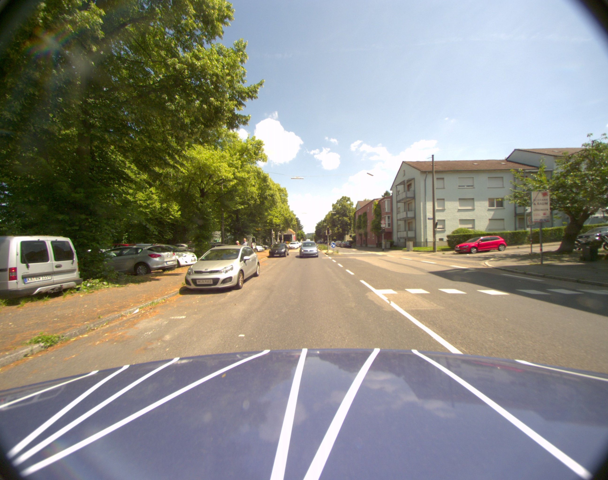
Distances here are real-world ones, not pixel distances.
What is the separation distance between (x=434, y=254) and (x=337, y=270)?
14.5 m

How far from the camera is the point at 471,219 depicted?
91.9ft

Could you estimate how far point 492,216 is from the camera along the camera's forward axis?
2790 cm

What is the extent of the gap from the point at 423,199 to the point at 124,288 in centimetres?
3071

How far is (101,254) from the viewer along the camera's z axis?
754 cm

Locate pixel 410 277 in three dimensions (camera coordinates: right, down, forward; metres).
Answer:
(4.47, 1.50, 9.09)

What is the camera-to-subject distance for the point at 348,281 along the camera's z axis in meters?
8.36

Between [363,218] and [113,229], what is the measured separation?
43.3m

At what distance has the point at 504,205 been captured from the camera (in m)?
28.0

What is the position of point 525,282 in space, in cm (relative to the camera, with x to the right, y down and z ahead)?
(821, 148, 796)

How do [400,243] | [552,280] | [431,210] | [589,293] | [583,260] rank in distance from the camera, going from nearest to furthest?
[589,293]
[552,280]
[583,260]
[431,210]
[400,243]

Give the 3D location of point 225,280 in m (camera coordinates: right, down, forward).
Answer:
(-2.40, 1.15, 6.40)

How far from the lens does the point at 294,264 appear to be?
15.6 meters

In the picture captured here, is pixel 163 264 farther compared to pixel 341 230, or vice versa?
pixel 341 230

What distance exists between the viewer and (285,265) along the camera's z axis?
14.8 metres

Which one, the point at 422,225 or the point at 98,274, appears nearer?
the point at 98,274

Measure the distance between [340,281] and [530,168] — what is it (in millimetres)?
35039

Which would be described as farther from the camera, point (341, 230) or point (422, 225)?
point (341, 230)

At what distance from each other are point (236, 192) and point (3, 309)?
46.9ft

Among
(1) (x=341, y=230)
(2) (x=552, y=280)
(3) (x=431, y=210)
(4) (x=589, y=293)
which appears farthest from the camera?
(1) (x=341, y=230)

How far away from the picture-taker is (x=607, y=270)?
904 centimetres

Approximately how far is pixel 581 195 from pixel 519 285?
46.1ft

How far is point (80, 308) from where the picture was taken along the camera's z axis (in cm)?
532
